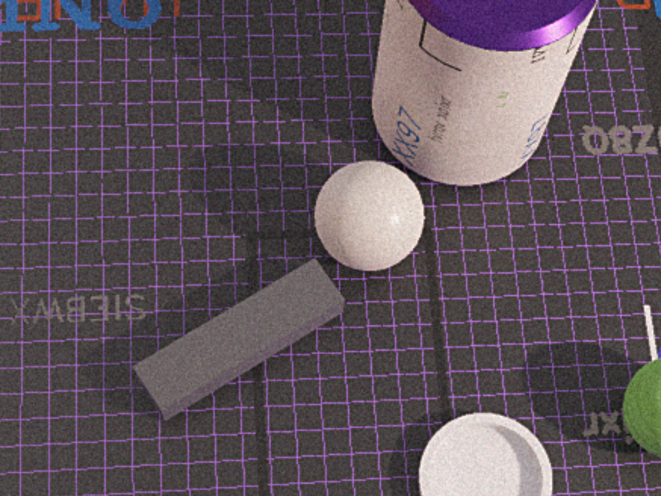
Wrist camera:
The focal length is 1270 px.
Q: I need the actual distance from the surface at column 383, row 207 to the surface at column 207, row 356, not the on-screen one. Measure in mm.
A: 87
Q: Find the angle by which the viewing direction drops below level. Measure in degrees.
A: 66
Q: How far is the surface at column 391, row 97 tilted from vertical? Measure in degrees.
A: 0
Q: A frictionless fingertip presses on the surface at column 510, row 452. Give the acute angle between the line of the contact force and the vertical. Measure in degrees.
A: 0
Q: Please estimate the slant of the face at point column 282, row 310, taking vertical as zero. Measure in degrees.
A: 90
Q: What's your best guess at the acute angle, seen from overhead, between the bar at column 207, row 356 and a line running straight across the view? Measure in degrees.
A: 34
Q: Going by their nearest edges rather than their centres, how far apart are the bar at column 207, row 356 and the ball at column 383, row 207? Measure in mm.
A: 6
